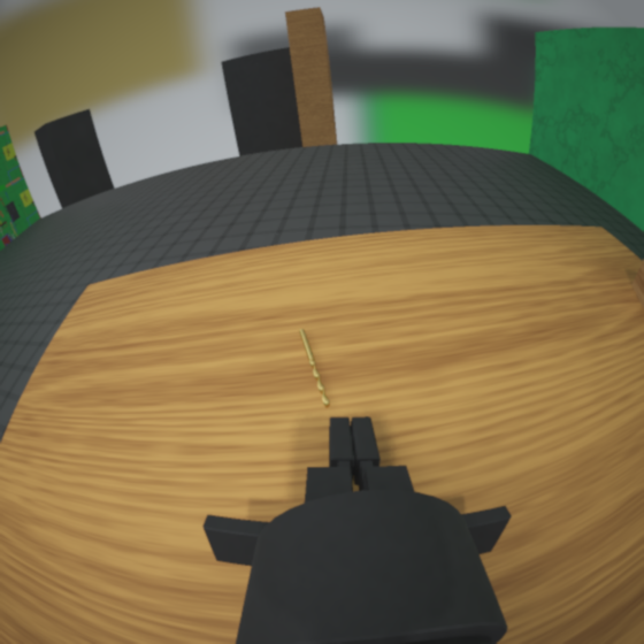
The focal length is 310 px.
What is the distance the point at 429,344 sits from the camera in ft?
0.609

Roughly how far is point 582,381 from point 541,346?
0.125 feet

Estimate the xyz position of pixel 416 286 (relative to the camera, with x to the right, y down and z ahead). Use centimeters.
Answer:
(7.3, -2.7, 22.9)

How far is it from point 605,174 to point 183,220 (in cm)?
73.6

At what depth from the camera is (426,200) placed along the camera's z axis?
35.7cm

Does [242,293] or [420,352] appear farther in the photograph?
[242,293]

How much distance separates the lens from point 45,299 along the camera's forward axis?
0.983ft

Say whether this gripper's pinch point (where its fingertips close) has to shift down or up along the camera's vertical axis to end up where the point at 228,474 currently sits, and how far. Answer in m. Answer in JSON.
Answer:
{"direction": "down", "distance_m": 0.025}

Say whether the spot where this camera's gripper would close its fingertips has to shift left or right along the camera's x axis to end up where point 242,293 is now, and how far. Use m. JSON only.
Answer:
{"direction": "left", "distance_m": 0.078}

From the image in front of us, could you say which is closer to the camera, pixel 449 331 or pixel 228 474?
pixel 228 474

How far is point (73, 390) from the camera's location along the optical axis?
0.599 feet

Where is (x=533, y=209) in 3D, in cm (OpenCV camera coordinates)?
(28.4, -15.1, 33.2)

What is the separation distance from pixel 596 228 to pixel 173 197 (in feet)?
2.288

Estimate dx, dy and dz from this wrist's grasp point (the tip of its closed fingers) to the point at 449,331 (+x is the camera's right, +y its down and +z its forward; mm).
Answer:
(70, -45, 51)

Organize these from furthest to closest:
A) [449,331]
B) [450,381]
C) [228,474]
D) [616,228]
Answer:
[616,228] → [449,331] → [450,381] → [228,474]

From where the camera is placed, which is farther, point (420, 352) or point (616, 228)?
point (616, 228)

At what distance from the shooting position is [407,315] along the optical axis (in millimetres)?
207

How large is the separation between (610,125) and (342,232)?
0.561 m

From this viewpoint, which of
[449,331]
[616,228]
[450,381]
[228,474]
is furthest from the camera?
[616,228]

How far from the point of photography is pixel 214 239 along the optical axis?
0.331 meters

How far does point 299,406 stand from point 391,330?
78 mm

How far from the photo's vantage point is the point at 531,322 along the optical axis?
188 millimetres

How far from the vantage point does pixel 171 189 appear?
0.559m

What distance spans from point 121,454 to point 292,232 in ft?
0.851

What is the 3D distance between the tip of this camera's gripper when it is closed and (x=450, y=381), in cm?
6.6

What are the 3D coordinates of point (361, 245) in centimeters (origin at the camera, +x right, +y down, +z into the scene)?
(3.7, -7.1, 28.2)

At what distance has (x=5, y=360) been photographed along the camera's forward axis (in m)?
0.218
